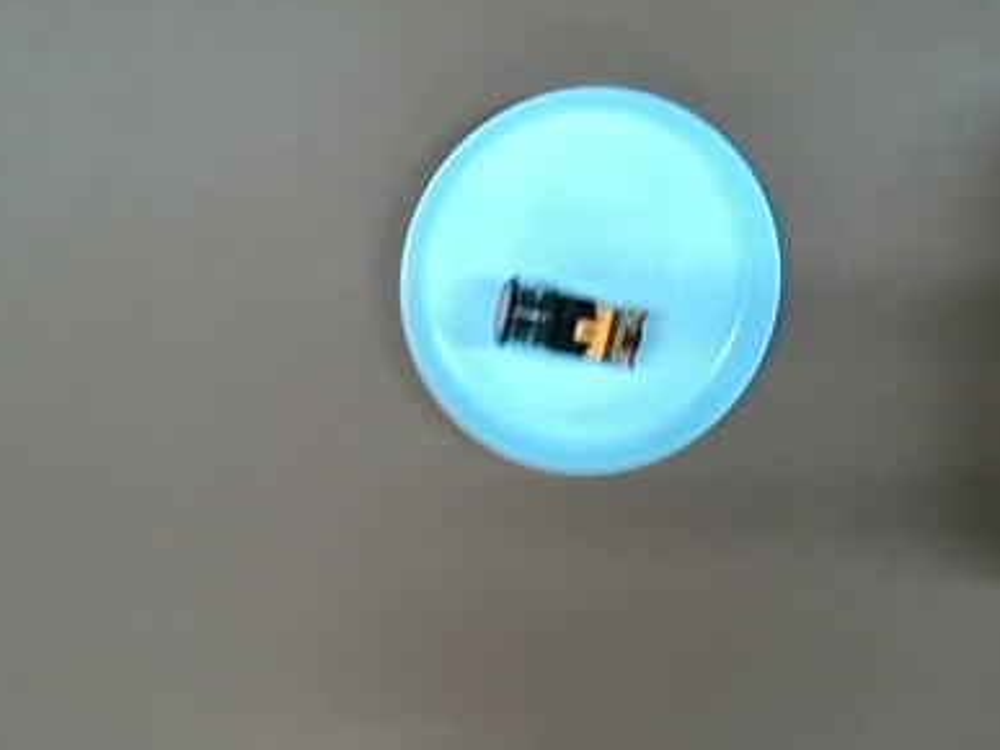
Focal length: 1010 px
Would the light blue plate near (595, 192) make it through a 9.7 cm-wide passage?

No

